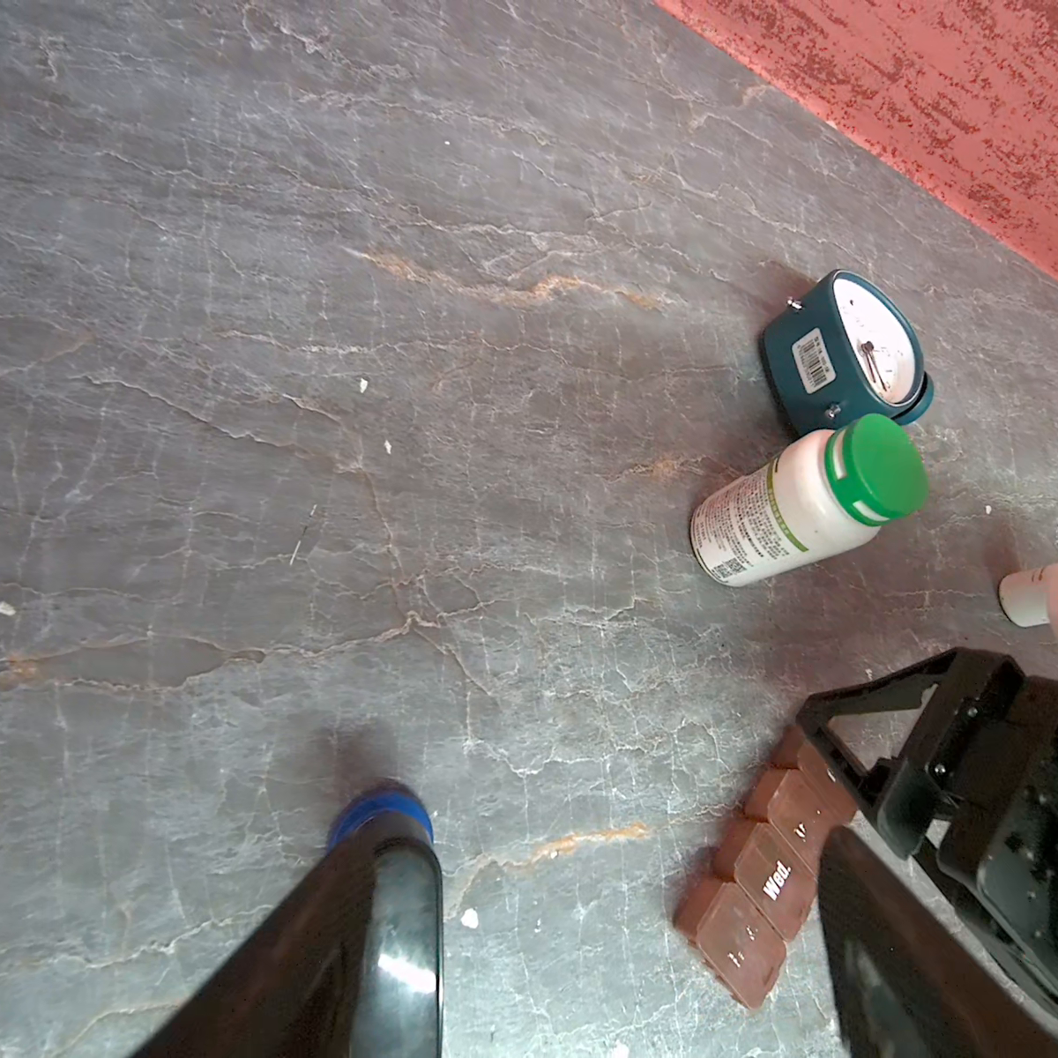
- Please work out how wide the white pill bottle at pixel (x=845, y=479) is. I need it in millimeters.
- 46 mm
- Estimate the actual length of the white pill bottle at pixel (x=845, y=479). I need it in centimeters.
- 11.0 cm
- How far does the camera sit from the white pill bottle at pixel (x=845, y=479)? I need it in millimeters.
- 234 mm
